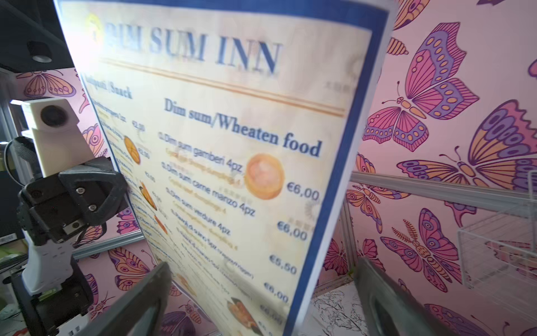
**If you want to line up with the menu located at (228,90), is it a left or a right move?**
left

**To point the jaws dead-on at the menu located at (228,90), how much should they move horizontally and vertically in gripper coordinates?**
1.3 cm to the left, then 8.0 cm up

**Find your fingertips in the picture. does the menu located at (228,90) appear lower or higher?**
higher

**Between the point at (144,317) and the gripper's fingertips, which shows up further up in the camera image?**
the gripper's fingertips

